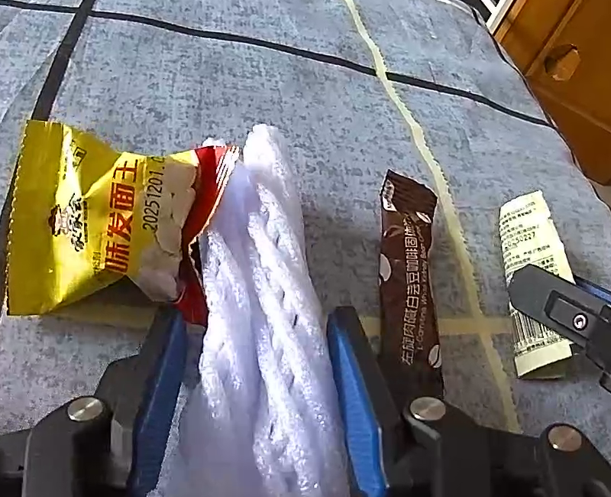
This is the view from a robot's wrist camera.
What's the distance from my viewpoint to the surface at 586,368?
about 18.1 cm
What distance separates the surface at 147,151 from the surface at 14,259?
about 7.0 cm
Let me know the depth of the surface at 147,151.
about 16.0 cm
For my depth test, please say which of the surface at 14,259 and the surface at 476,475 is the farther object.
the surface at 14,259
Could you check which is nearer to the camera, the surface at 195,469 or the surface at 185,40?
the surface at 195,469
